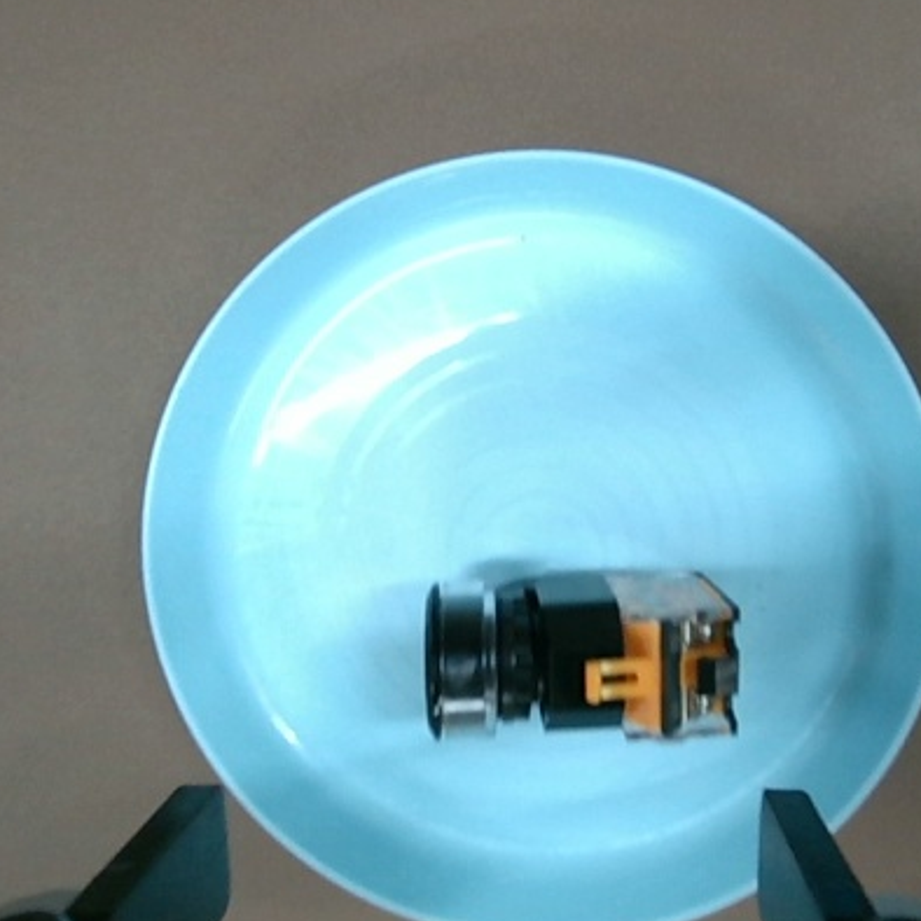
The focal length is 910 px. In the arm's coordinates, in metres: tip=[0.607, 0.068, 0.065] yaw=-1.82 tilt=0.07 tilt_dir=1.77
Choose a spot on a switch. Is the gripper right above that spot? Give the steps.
Switch: pixel (590, 660)
Where the gripper would land: (526, 713)
Offset right in the image ~ 0.017 m
Offset up in the image ~ 0.024 m
Image right, in the arm's axes = (cos(yaw), sin(yaw)) = (cos(-1.82), sin(-1.82)) = (-0.247, -0.969)
Image up, in the arm's axes = (-sin(yaw), cos(yaw)) = (0.969, -0.247)
Move = offset right * image right + offset up * image up = 0.017 * (-0.247, -0.969) + 0.024 * (0.969, -0.247) = (0.019, -0.022) m
Goal = tip + move = (0.607, 0.068) + (0.019, -0.022) = (0.626, 0.046) m
Length of the move = sqrt(0.019**2 + (-0.022)**2) = 0.029 m
Lined up (within 0.02 m)? 0.029 >= 0.02, so no
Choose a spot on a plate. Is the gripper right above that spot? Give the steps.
Plate: pixel (545, 370)
Where the gripper would land: (526, 713)
Offset right in the image ~ 0.006 m
Offset up in the image ~ 0.084 m
Image right, in the arm's axes = (cos(yaw), sin(yaw)) = (cos(-1.82), sin(-1.82)) = (-0.247, -0.969)
Image up, in the arm's axes = (-sin(yaw), cos(yaw)) = (0.969, -0.247)
Move = offset right * image right + offset up * image up = 0.006 * (-0.247, -0.969) + 0.084 * (0.969, -0.247) = (0.080, -0.027) m
Goal = tip + move = (0.607, 0.068) + (0.080, -0.027) = (0.687, 0.041) m
Length of the move = sqrt(0.080**2 + (-0.027)**2) = 0.084 m
Lined up (within 0.02 m)? 0.084 >= 0.02, so no
